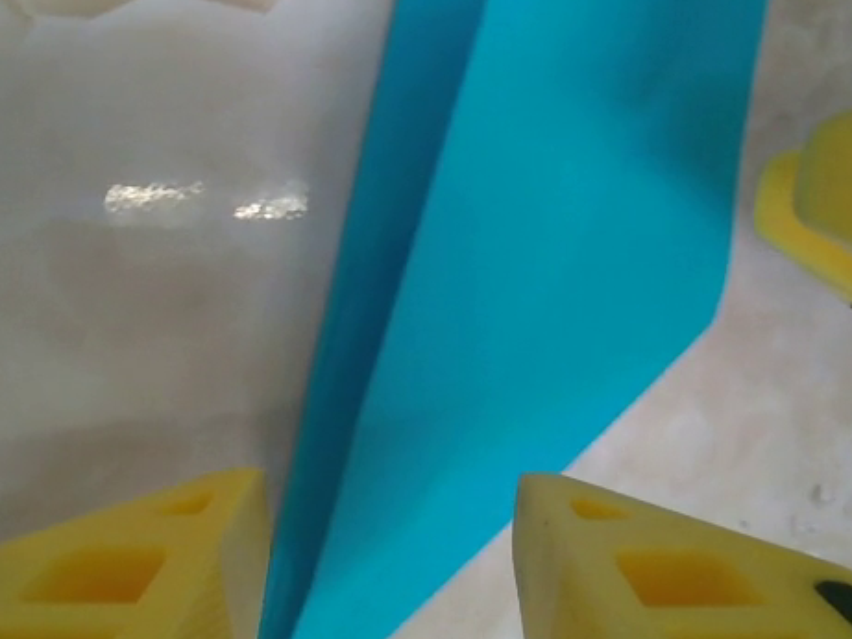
If I'm the end effector, what's the offset to the part-folded teal paper at pixel (533, 261) from my fingertips, in cm? Return JSON. Count right and down and forward as positive.
=> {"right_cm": 2.7, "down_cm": -0.6, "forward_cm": 5.6}
